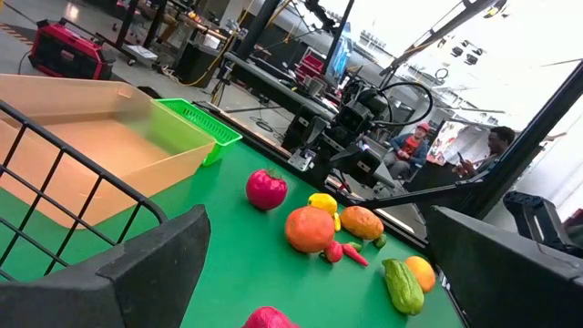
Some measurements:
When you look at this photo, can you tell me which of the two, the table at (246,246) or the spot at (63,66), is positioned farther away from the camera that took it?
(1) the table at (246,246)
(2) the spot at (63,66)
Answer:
2
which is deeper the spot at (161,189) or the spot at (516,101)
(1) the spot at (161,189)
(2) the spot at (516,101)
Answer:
2
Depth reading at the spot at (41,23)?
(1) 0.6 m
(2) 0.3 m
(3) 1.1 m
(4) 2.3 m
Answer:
4
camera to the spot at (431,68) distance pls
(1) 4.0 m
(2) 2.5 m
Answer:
1
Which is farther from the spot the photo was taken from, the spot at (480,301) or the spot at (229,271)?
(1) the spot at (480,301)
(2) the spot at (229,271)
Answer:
2
